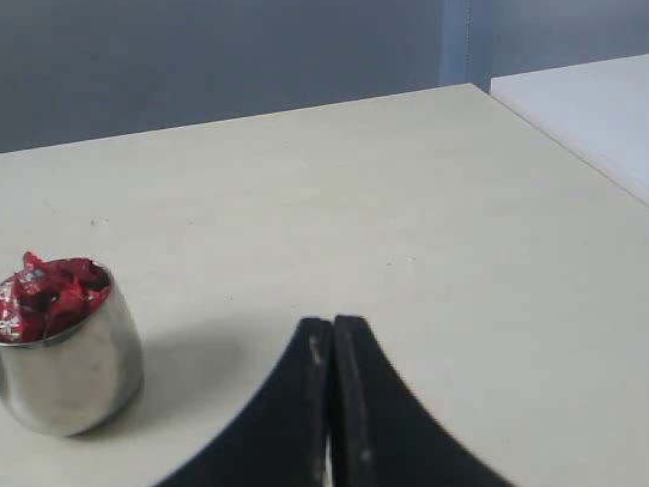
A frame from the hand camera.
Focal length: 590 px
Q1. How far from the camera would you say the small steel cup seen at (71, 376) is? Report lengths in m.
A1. I'd say 0.312m.

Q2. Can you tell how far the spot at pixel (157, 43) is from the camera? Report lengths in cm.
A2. 78.1cm or so.

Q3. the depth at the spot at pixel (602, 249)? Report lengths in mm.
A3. I'd estimate 440mm.

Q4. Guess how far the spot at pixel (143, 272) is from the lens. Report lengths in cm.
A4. The depth is 45.3cm.

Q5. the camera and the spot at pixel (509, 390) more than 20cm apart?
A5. Yes

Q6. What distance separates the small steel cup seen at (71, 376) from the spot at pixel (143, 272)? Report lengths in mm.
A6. Looks like 148mm.

